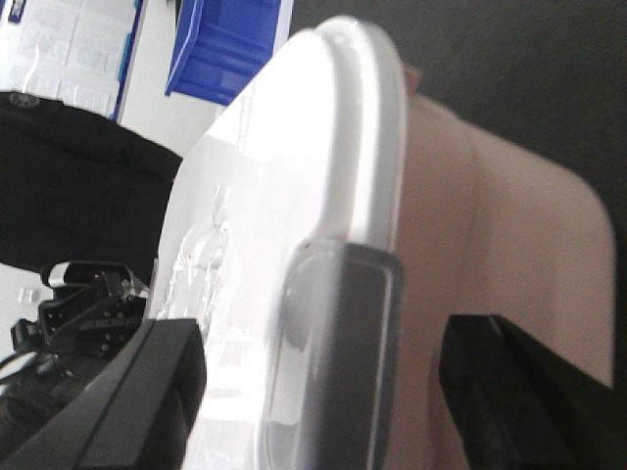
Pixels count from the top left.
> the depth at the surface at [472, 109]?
about 29.2 cm
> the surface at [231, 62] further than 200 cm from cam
no
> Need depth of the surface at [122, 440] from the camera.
about 7.2 cm
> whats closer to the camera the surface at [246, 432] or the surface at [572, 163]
the surface at [246, 432]
